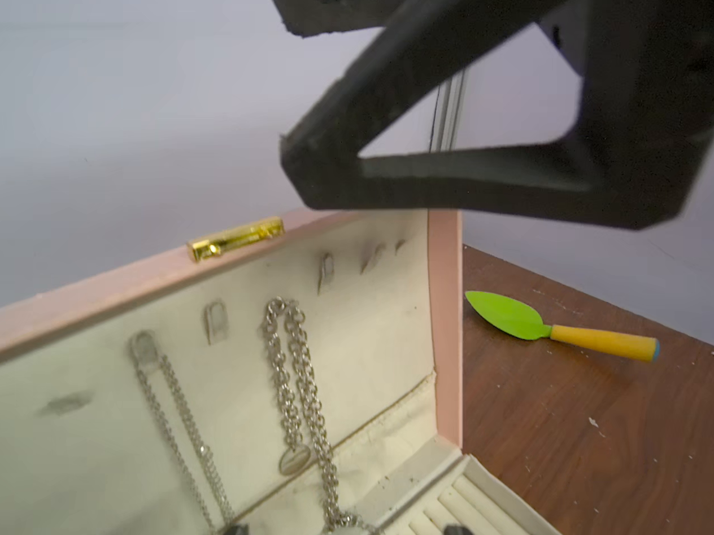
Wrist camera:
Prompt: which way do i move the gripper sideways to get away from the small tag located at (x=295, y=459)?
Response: right

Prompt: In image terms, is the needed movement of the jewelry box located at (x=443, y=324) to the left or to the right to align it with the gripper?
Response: left

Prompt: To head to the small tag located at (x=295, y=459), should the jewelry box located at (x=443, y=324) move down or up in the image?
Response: down

